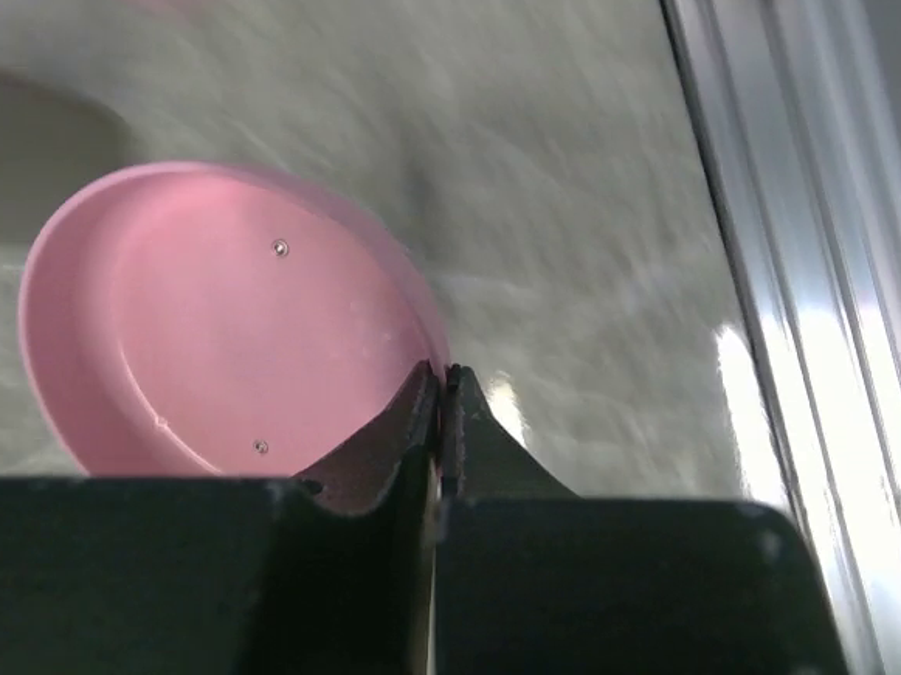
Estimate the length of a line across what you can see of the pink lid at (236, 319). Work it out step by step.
True size ≈ 10.2 cm
Edges: (19, 317), (434, 321)
Size in the image = √((434 − 19)² + (321 − 317)²) = 415 px
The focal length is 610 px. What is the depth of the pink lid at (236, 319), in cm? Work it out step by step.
Distance = focal length × true size / size in the image = 610 × 10.2 / 415 = 15.0 cm
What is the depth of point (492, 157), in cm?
36.6
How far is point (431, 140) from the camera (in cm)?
37.3
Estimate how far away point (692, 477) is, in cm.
34.4
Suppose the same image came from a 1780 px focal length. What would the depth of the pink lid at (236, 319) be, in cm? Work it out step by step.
Distance = focal length × true size / size in the image = 1780 × 10.2 / 415 = 43.7 cm
